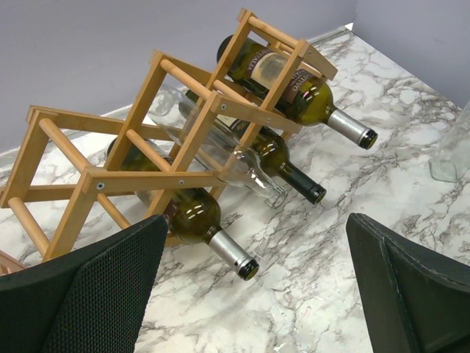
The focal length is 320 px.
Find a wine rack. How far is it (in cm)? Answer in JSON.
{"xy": [226, 99], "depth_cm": 35.4}
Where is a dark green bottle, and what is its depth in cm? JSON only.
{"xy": [269, 146], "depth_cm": 48.7}
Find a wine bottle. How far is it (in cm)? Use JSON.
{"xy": [192, 213], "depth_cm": 41.6}
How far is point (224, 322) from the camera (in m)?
0.44
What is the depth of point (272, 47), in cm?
48.8
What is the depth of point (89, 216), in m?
0.52
